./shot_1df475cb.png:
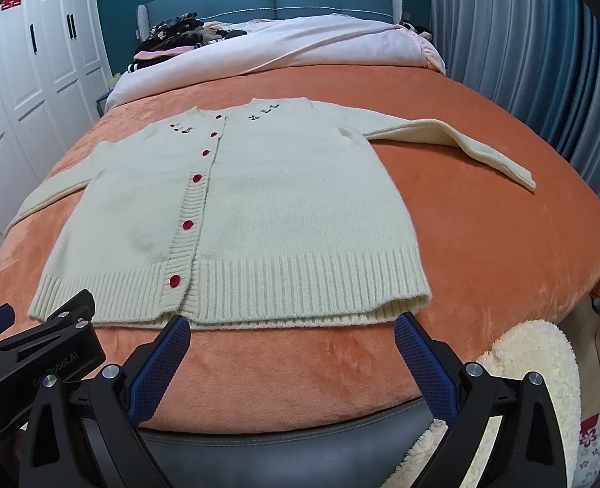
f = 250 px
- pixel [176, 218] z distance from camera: 26.9 cm
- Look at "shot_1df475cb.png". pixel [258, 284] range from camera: 21.9 cm
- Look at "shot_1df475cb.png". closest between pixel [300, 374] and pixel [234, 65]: Pixel [300, 374]
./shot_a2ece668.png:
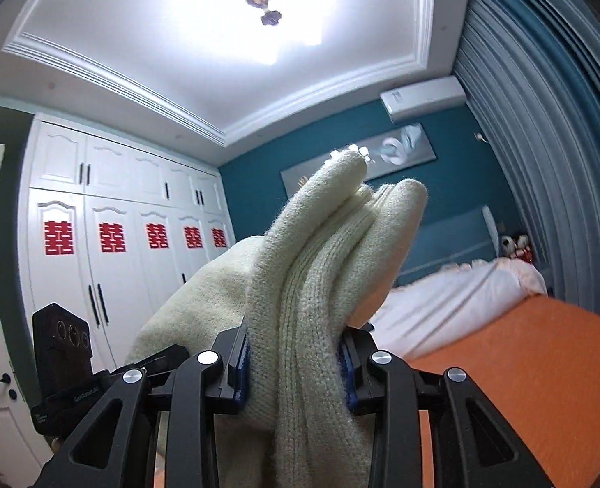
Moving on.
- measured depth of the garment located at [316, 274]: 10.0 cm
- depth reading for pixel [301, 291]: 10.0 cm
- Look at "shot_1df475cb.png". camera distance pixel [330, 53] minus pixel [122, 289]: 68.8 cm
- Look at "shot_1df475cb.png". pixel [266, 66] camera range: 85.2 cm
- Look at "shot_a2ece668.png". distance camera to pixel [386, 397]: 6.4 cm
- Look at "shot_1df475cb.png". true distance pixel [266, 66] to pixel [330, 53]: 30.5 cm
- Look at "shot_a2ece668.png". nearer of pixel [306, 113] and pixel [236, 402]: Pixel [236, 402]
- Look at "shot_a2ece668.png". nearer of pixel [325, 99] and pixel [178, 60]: Pixel [178, 60]
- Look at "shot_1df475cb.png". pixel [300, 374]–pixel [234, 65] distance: 105.5 cm
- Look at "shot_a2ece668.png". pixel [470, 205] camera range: 185.1 cm
